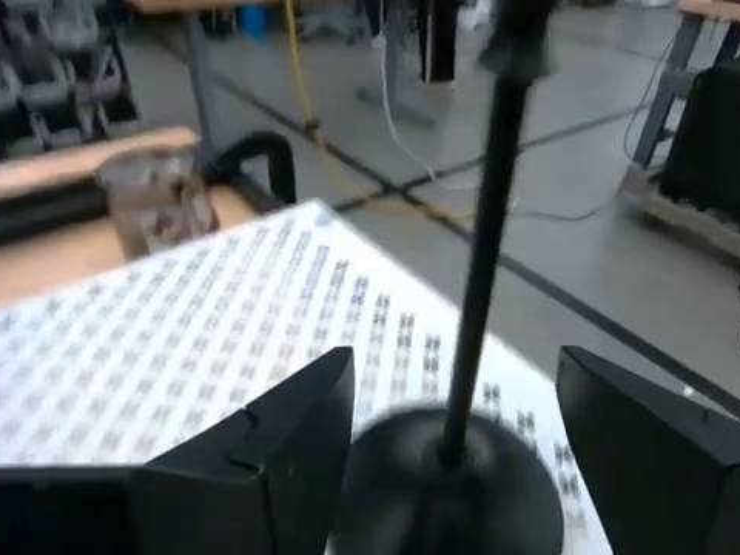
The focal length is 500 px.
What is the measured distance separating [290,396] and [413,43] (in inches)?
135.65

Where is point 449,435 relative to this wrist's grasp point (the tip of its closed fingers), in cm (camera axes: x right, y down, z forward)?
(0.2, 2.0, 1.3)

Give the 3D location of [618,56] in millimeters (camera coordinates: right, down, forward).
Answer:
(2253, -2004, 4363)

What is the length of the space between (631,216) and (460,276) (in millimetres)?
990

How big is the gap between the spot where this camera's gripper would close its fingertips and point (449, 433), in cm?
2.3

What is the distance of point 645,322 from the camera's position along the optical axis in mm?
1671

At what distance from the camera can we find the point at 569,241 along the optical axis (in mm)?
2076

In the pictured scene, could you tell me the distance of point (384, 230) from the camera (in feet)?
6.932

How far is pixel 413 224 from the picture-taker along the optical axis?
215.3 cm

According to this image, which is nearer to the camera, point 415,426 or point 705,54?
point 415,426

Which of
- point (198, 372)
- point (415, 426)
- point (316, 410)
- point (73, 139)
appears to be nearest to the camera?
point (316, 410)

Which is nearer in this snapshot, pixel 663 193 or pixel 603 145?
pixel 663 193

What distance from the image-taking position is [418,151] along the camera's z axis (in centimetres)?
274.1

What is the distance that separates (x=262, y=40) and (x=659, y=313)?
157.32 inches

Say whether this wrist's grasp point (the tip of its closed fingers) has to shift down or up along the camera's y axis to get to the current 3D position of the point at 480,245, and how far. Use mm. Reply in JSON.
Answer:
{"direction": "up", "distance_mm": 25}

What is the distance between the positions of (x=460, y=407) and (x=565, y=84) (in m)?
4.204

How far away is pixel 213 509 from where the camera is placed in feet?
0.157

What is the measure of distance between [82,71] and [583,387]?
7.206 ft

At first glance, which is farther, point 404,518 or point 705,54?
point 705,54

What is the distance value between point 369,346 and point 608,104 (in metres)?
3.821

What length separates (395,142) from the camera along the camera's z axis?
2824 millimetres

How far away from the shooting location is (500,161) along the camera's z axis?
0.249 feet

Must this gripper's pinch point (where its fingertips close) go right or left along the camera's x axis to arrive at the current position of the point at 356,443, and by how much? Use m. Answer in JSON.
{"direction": "left", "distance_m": 0.022}

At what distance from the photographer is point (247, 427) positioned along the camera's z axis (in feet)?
0.230

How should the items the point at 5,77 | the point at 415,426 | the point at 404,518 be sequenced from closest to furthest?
the point at 404,518
the point at 415,426
the point at 5,77

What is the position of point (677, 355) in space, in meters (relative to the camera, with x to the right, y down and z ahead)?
(0.996, 0.252, 1.544)

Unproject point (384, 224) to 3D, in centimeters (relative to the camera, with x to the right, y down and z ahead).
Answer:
(6.6, -22.8, 214.7)
